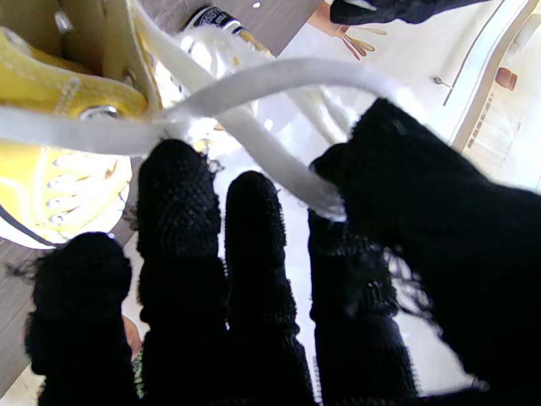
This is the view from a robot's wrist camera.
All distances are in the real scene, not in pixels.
Measure the point at (345, 262) to the point at (9, 68), straight line. roughly 10.1 cm
in the picture how much farther away the point at (62, 188) is than the point at (345, 262) roughly 3.9 cm
The point at (91, 108) is how far from the point at (62, 188)? roughly 7.1 cm
What's the range from the camera to the point at (206, 9)? roughly 27.2 cm
Tell me the depth offset from the point at (9, 68) to the point at (34, 32). roughly 4.7 cm
